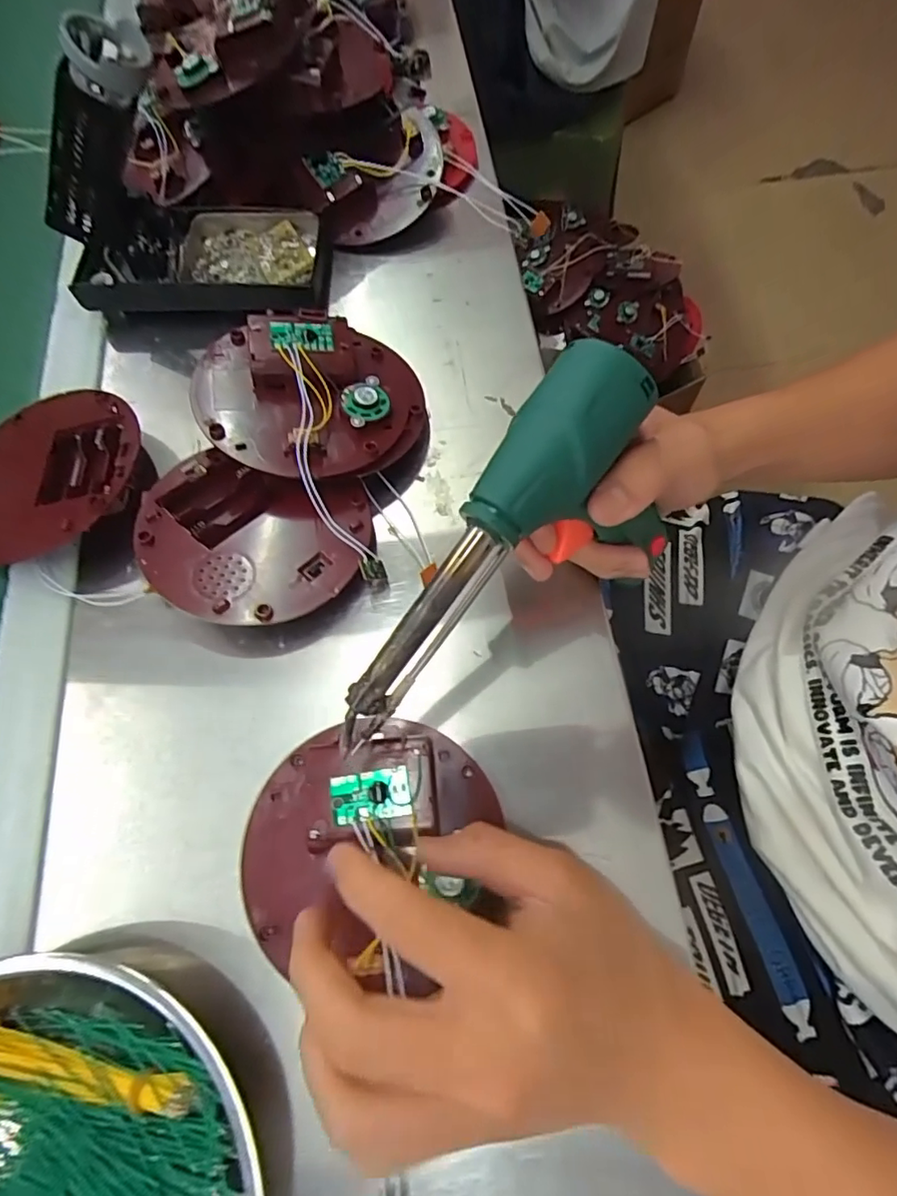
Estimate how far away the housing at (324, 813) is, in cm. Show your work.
Edge pixels: (253, 937), (461, 748)
Actual size ≈ 12.9 cm
Size in pixels = sqrt((461 - 253)^2 + (937 - 748)^2) = 281 px
Focal length ≈ 570 px
Distance = focal length * actual size / size in pixels = 570 * 12.9 / 281 = 26.2 cm
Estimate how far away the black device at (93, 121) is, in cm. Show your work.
Edge pixels: (108, 0), (87, 242)
Actual size ≈ 13.9 cm
Size in pixels = sqrt((108 - 87)^2 + (242 - 0)^2) = 243 px
Distance = focal length * actual size / size in pixels = 570 * 13.9 / 243 = 32.6 cm
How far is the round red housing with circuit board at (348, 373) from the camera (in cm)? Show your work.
Edge pixels: (189, 397), (425, 398)
Actual size ≈ 13.9 cm
Size in pixels = sqrt((425 - 189)^2 + (398 - 397)^2) = 236 px
Distance = focal length * actual size / size in pixels = 570 * 13.9 / 236 = 33.6 cm
